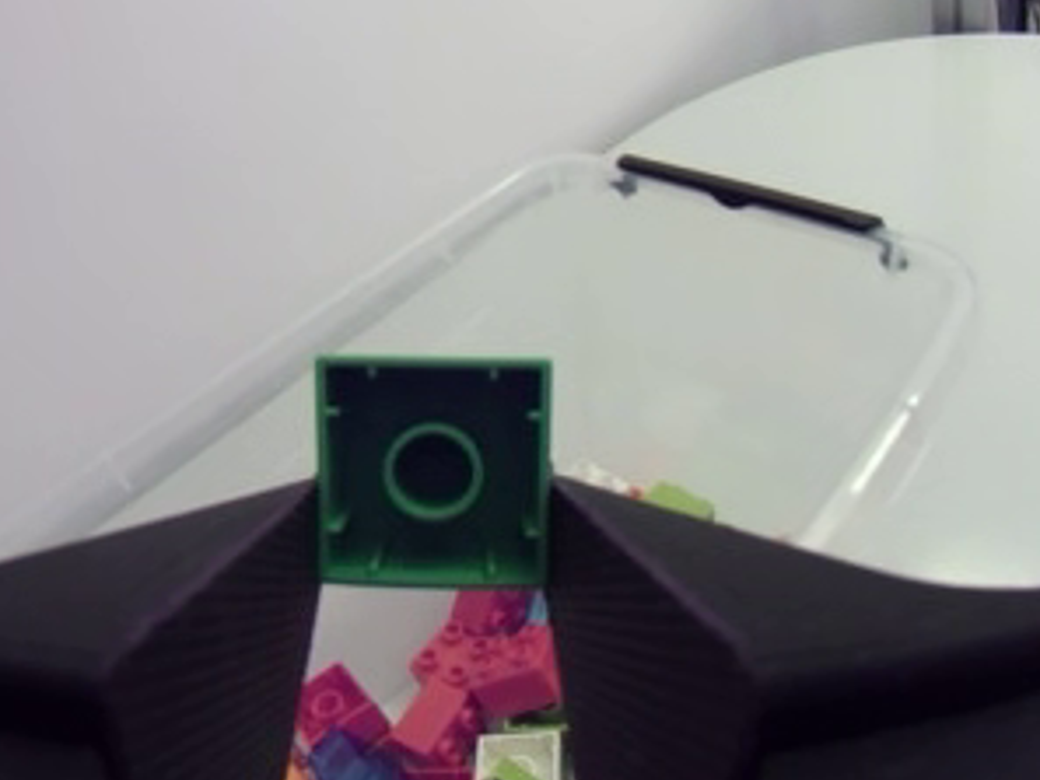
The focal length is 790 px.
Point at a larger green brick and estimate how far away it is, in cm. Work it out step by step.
Position in the image: (435, 421)
Edge pixels: (320, 472), (548, 472)
Span in the image = 548 - 320 = 228 px
Actual span ≈ 3.0 cm
Depth = focal length · actual span / span in the image = 790 · 3.0 / 228 = 10.4 cm
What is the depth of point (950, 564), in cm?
28.8
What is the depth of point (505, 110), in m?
0.630
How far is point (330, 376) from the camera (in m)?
0.104
